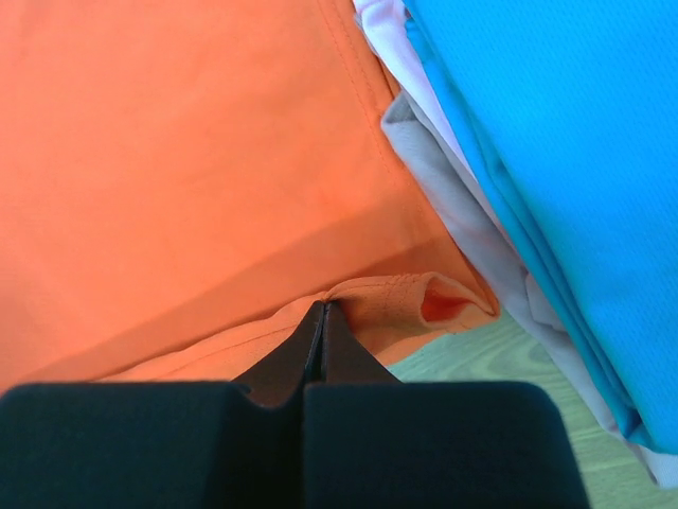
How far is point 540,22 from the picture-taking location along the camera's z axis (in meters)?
0.10

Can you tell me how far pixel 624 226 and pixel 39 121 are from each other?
1.025 ft

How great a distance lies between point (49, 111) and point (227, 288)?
158 mm

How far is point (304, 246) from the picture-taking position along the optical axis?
22.3 centimetres

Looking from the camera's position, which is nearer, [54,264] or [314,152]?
[314,152]

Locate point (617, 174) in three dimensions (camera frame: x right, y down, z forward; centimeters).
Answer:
(6.8, -2.0, 10.2)

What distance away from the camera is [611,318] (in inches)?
4.30

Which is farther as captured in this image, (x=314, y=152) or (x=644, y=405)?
(x=314, y=152)

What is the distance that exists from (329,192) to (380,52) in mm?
74

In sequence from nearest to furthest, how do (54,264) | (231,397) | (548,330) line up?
(231,397), (548,330), (54,264)

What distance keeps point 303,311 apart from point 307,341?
0.374 feet

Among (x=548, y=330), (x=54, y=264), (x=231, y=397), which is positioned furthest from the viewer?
(x=54, y=264)

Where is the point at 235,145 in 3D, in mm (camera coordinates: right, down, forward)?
(-57, -59, 223)

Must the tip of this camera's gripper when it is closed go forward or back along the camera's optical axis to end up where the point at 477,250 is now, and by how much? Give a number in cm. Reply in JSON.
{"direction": "forward", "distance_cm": 3.8}

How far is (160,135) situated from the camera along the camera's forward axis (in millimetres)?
235

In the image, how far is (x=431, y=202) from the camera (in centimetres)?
18.8

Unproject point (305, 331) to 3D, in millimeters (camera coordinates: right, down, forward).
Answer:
(-10, 20, 114)

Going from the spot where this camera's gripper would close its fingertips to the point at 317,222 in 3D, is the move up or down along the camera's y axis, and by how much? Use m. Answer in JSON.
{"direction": "up", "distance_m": 0.038}

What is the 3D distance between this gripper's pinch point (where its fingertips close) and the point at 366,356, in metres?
0.06

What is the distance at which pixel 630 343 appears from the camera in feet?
0.35

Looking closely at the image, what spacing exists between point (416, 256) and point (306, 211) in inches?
2.42

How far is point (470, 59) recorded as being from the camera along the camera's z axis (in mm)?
106

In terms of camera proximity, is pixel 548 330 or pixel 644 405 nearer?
pixel 644 405

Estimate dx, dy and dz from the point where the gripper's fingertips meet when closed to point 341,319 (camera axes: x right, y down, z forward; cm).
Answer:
(0.6, 0.0, -2.2)

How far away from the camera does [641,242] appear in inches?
4.04

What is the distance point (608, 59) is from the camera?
9.8 centimetres

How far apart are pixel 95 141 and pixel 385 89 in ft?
0.58
